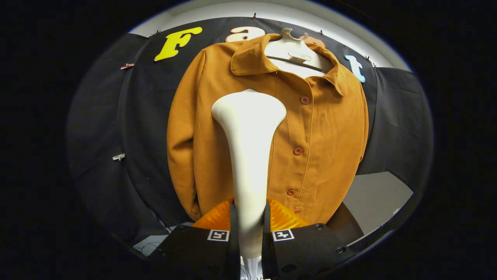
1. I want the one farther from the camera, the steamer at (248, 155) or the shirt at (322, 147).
The shirt is the more distant one.
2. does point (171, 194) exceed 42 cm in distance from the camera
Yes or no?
Yes.
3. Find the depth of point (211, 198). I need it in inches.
Around 8.1 in.
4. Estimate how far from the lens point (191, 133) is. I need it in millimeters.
Estimated at 188 mm.
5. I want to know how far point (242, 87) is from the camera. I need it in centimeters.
Looks like 17.5 cm.
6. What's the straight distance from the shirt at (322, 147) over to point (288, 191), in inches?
~4.4 in
